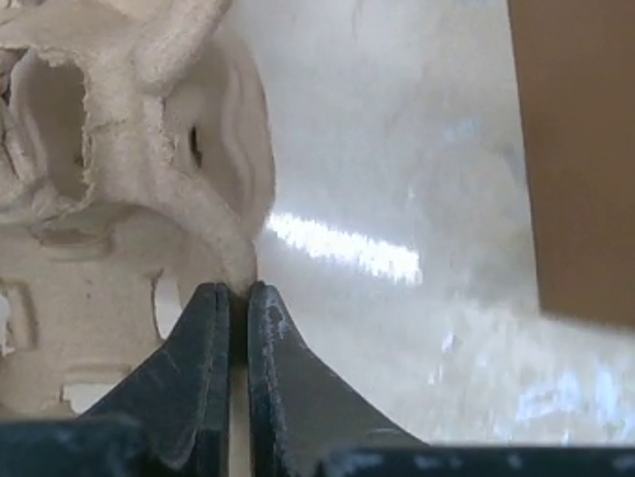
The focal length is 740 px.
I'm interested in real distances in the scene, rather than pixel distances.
Prompt: Judging from the image, how far is the spot at column 451, row 235 from the spot at column 127, row 287? Answer in a sentence.
Response: Measured point to point, the spot at column 451, row 235 and the spot at column 127, row 287 are 0.219 m apart.

Prompt: Can you tell how far the spot at column 127, row 287 is from the camera? Answer in a sentence.
Response: The depth of the spot at column 127, row 287 is 0.177 m.

Prompt: Distance of the spot at column 53, row 382 relative to the spot at column 222, row 209? Answer in a sentence.
Response: In the real scene, the spot at column 222, row 209 and the spot at column 53, row 382 are separated by 0.081 m, point to point.

